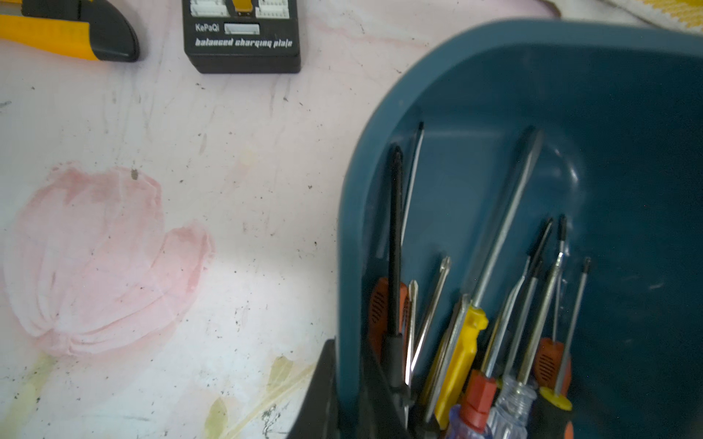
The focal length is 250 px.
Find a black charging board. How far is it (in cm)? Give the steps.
Position in the image: (245, 41)
Edges: (183, 36), (299, 36)
Apparent size = 299 - 183 = 116 px
Physical size ≈ 6.9 cm
Depth = focal length · physical size / apparent size = 250 · 6.9 / 116 = 14.9 cm
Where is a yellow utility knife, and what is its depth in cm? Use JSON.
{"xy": [84, 29], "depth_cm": 14.3}
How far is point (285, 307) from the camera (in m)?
0.16
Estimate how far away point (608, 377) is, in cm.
14.2
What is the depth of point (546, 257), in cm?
15.5
